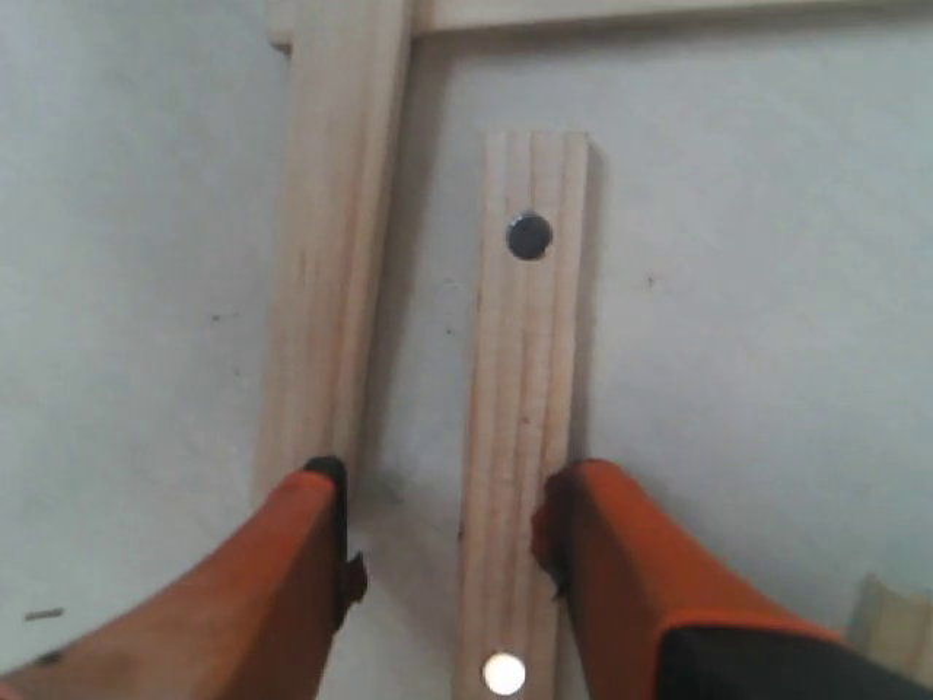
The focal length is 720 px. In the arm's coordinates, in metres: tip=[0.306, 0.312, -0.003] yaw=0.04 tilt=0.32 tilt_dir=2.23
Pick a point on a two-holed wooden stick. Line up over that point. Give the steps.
Two-holed wooden stick: pixel (525, 365)
Where the gripper would land: (462, 507)
Gap right in the image ≈ 0.009 m
Gap up in the image ≈ 0.025 m
Image right, in the arm's axes = (cos(yaw), sin(yaw)) = (cos(0.04), sin(0.04)) = (0.999, 0.040)
Image up, in the arm's axes = (-sin(yaw), cos(yaw)) = (-0.040, 0.999)
Move = gap right * image right + gap up * image up = 0.009 * (0.999, 0.040) + 0.025 * (-0.040, 0.999) = (0.008, 0.025) m
Goal = tip + move = (0.306, 0.312) + (0.008, 0.025) = (0.314, 0.337) m
Length of the move = sqrt(0.008^2 + 0.025^2) = 0.026 m
Lined up before moving (within 0.02 m)? 0.026 >= 0.02, so no
